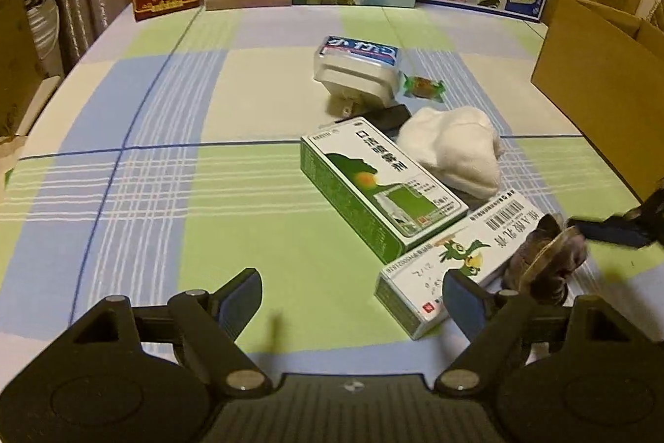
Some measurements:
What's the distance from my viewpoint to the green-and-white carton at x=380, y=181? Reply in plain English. It's about 9.1 inches away.
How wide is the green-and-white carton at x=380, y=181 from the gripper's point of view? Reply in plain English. That'd be about 2.4 inches.
